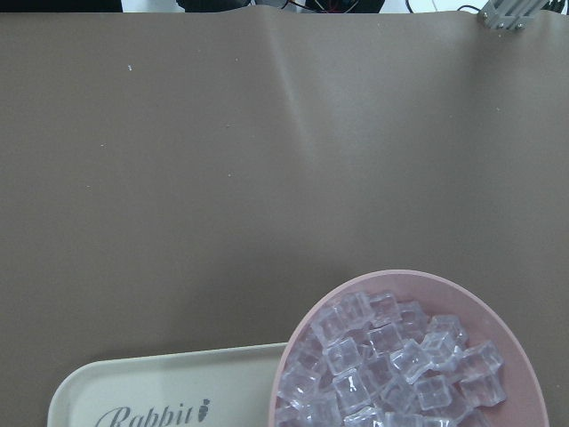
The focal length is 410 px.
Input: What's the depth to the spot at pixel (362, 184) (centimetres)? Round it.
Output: 44
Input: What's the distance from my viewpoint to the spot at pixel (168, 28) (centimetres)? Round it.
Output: 46
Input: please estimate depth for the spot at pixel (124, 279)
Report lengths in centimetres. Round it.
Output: 36
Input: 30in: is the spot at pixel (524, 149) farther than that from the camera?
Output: nope
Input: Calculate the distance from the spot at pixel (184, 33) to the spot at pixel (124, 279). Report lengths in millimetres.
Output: 281
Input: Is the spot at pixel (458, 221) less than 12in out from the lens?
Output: nope
